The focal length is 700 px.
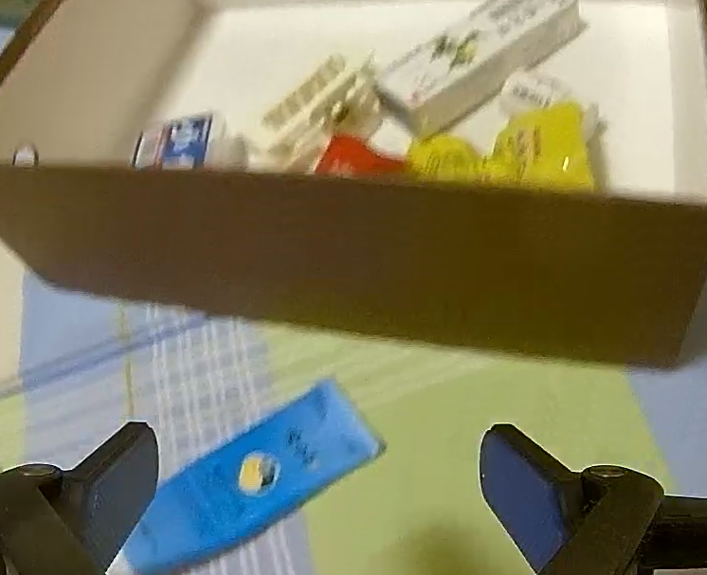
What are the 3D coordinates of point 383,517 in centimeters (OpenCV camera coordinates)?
(1.3, 9.5, 28.1)

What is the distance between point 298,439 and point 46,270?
0.573ft

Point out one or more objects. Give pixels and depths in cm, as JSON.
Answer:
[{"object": "flat blue packet", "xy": [247, 490], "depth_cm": 29.4}]

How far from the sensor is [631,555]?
0.240 ft

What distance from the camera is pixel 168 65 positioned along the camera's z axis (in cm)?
46.9

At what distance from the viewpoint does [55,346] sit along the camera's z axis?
1.223ft

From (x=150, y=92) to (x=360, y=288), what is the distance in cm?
26.0

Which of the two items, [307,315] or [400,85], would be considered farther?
[400,85]

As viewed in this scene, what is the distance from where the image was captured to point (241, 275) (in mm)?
304

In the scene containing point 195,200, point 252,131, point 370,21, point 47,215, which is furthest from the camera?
point 370,21

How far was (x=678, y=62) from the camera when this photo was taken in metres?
0.33

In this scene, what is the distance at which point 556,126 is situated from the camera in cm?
31.8

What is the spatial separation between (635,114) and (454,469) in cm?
21.1

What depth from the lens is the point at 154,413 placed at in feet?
1.10

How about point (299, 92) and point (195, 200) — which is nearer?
point (195, 200)

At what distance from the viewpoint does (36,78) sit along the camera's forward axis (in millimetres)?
358

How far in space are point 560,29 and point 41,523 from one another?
38.5 cm

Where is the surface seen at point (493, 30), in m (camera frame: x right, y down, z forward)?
(0.078, -0.141, 0.369)
